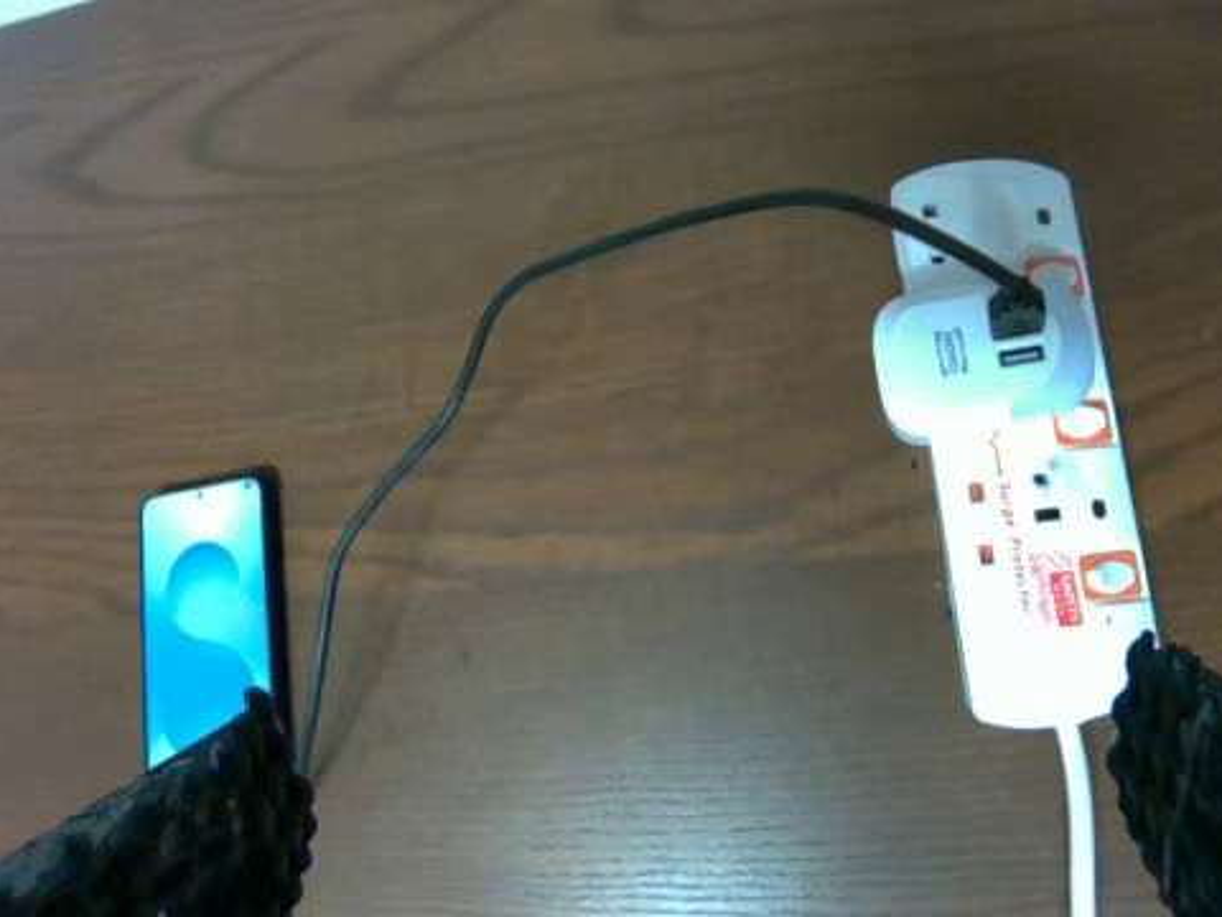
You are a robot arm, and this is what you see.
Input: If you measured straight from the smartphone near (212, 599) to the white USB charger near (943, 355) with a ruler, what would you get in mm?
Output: 342
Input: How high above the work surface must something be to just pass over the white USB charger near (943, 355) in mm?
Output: 60
